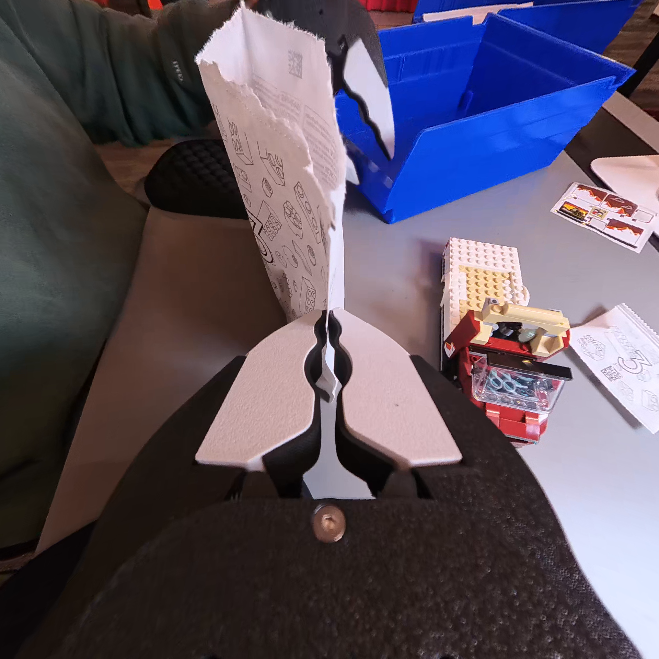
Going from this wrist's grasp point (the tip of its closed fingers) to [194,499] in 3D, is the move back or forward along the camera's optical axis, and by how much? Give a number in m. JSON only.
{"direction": "back", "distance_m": 0.088}

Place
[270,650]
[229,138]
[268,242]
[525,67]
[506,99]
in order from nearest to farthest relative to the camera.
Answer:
[270,650]
[229,138]
[268,242]
[525,67]
[506,99]

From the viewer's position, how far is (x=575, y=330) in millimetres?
243

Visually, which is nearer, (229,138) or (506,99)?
(229,138)

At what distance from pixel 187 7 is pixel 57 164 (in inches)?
7.73

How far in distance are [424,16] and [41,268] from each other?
0.732m

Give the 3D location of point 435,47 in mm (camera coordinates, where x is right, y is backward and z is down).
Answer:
(142, -370, -378)

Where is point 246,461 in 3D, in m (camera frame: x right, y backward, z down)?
(-0.019, -0.063, 0.030)

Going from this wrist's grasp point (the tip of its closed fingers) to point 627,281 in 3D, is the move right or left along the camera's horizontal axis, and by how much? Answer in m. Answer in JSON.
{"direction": "right", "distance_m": 0.302}

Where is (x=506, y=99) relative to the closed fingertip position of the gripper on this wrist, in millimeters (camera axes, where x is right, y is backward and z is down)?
(250, -247, -317)

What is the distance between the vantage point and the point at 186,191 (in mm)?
305

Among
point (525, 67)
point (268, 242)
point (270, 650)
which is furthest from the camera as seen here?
point (525, 67)

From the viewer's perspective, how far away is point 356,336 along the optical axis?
0.349 feet

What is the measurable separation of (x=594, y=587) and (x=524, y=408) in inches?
4.27

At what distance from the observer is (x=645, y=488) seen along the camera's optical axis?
189 mm

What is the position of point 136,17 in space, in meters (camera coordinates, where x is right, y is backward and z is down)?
(-0.197, -0.282, -0.318)

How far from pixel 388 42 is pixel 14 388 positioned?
51.2 centimetres

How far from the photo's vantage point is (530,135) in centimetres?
29.4

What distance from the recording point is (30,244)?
0.645 ft

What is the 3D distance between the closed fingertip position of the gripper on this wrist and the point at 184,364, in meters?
0.149

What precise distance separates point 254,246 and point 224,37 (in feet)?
0.644

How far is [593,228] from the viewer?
317 millimetres

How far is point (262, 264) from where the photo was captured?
0.280 meters

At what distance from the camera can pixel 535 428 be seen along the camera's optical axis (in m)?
0.172

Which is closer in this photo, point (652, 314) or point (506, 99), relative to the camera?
point (652, 314)

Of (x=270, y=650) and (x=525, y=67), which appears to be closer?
(x=270, y=650)

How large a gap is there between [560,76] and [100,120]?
545 mm
